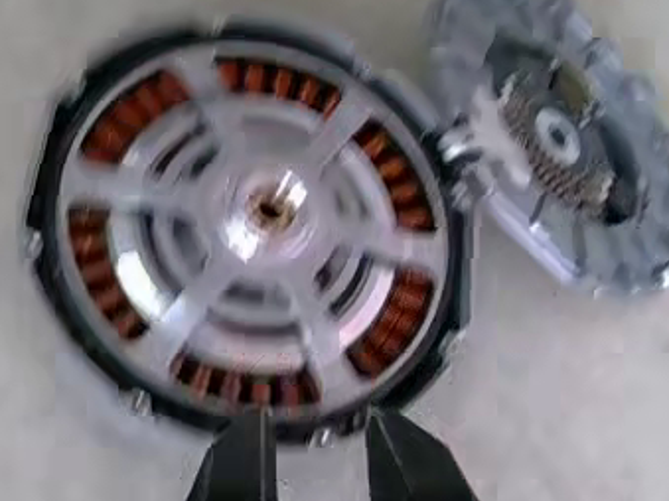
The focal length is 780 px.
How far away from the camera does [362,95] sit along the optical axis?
169mm

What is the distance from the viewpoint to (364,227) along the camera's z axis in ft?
0.528

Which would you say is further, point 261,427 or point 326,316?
point 326,316

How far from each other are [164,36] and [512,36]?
87mm

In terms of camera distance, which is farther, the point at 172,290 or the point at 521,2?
the point at 521,2

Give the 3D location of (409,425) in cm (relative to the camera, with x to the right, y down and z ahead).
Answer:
(0.9, 2.1, 9.4)

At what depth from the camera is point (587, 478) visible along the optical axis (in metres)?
0.184

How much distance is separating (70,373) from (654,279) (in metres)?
0.138

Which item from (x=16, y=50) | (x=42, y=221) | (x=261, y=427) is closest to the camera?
(x=261, y=427)

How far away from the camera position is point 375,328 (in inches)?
6.04

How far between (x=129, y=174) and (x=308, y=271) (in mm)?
39

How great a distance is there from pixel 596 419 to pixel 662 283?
3.6 centimetres

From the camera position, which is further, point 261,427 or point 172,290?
point 172,290

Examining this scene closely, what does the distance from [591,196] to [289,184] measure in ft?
0.262

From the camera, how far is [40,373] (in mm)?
150

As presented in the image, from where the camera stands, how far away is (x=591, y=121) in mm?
208

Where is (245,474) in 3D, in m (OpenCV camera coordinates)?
(-0.009, 0.023, 0.079)

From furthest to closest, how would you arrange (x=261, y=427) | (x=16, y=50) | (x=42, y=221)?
(x=16, y=50) → (x=42, y=221) → (x=261, y=427)

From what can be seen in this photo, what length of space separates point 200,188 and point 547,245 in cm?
7.8

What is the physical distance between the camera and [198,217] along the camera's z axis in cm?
14.9

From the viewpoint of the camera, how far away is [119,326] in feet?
0.442

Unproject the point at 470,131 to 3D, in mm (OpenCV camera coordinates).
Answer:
(28, -24, 170)

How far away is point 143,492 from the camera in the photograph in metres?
0.148
